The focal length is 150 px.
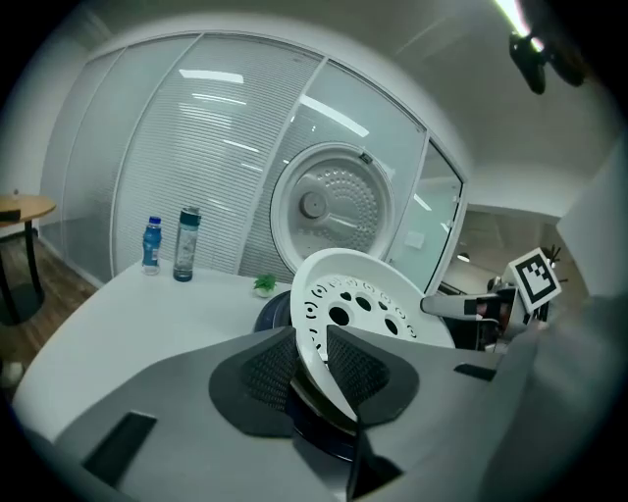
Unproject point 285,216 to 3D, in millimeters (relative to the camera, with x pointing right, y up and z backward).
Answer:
(-42, 56, -220)

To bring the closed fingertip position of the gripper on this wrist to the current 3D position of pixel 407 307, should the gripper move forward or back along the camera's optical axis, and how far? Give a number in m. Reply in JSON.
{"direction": "forward", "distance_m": 0.085}

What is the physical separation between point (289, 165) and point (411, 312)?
0.285m

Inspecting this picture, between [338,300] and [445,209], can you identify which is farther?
[445,209]

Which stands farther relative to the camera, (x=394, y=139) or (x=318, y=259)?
(x=394, y=139)

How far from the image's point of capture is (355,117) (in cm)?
82.3

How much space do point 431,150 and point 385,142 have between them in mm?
706

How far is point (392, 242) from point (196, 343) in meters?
1.337

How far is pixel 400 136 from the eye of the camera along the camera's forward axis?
3.074 feet

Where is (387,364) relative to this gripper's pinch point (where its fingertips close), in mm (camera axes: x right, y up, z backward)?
(27, 1, 55)

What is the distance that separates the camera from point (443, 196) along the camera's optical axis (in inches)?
51.37

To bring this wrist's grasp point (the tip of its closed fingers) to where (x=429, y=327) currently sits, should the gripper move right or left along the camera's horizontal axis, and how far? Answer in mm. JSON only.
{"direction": "right", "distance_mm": 162}

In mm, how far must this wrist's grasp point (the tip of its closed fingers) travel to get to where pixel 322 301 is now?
42

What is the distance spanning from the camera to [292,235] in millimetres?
238

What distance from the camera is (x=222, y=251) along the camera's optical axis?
2.772 feet

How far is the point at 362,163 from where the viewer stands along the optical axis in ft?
0.821

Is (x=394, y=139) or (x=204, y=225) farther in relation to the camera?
(x=394, y=139)

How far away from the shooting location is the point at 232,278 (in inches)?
23.13

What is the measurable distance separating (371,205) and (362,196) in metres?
0.030

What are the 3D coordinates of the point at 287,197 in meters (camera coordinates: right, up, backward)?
(-0.037, 0.083, -0.214)

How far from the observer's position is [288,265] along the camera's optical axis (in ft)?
0.763

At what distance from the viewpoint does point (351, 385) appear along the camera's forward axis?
0.245 feet

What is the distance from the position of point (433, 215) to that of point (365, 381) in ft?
6.100

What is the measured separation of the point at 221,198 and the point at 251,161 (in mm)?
283

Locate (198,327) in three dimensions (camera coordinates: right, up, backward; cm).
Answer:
(-28.6, -18.9, -29.5)

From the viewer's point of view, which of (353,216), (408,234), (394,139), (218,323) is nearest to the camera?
(353,216)

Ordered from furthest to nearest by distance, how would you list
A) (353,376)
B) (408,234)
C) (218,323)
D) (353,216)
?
(408,234) > (218,323) > (353,216) > (353,376)
